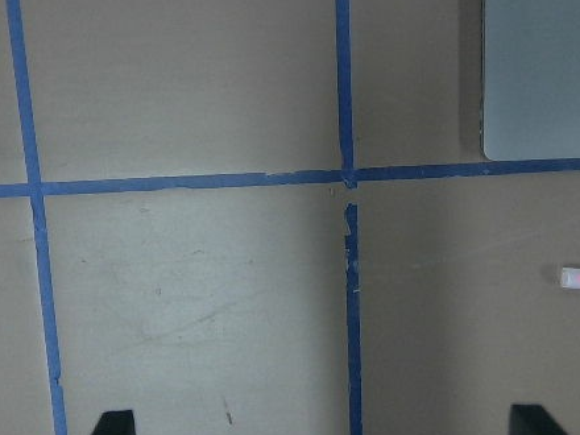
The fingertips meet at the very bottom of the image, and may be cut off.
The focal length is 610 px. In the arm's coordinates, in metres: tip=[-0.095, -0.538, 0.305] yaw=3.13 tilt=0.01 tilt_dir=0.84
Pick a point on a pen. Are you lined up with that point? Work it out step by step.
Pen: pixel (574, 278)
Where the gripper would land: (291, 227)
Error right in the image ≈ 0.215 m
Error up in the image ≈ -0.044 m
Image right, in the arm's axes = (cos(yaw), sin(yaw)) = (cos(3.13), sin(3.13)) = (-1.000, 0.012)
Image up, in the arm's axes = (-sin(yaw), cos(yaw)) = (-0.012, -1.000)
Move = error right · image right + error up · image up = 0.215 · (-1.000, 0.012) + (-0.044) · (-0.012, -1.000) = (-0.214, 0.047) m
Target = tip + move = (-0.095, -0.538) + (-0.214, 0.047) = (-0.309, -0.491) m
Length of the move = √((-0.214)² + 0.047²) = 0.219 m
Lined up (within 0.02 m)? 0.219 ≥ 0.02, so no
